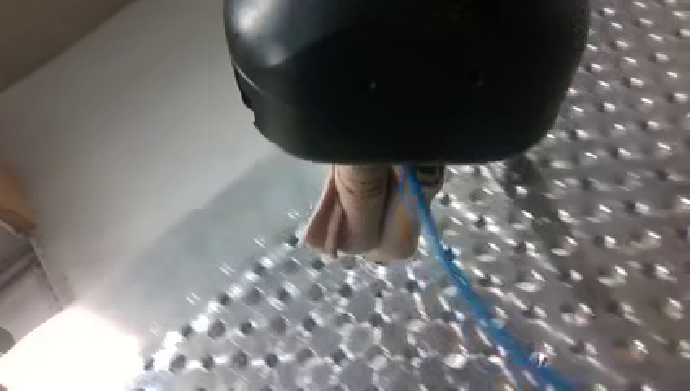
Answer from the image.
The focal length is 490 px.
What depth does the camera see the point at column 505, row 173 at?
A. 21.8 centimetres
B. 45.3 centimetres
A
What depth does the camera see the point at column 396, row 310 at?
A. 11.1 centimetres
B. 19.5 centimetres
B
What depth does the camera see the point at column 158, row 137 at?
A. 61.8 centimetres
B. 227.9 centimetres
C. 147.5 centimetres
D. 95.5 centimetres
C
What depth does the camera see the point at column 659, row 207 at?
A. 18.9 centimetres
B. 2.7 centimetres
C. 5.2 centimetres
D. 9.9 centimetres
A
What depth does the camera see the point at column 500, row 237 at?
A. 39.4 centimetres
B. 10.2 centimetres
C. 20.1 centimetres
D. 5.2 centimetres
C
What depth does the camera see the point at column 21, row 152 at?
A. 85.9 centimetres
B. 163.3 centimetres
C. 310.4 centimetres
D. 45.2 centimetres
B
